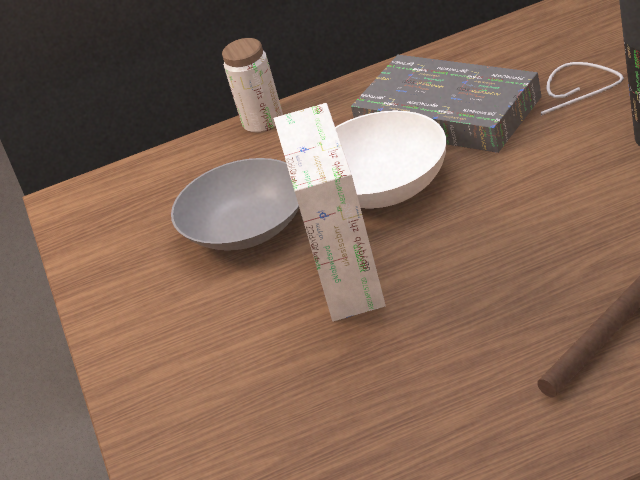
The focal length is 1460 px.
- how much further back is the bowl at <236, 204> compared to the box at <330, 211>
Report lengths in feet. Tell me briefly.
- Estimated 1 ft.
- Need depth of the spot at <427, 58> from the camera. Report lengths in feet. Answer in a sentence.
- Its depth is about 7 ft.
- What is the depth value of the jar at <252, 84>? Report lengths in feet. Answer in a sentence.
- I'd say 7 ft.
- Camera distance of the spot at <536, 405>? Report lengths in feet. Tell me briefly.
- 5 ft from the camera.
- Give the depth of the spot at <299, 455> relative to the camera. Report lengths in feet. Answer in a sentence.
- The camera is 5 ft from the spot at <299, 455>.
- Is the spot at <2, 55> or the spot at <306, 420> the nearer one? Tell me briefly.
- The spot at <306, 420>, by the look of it.
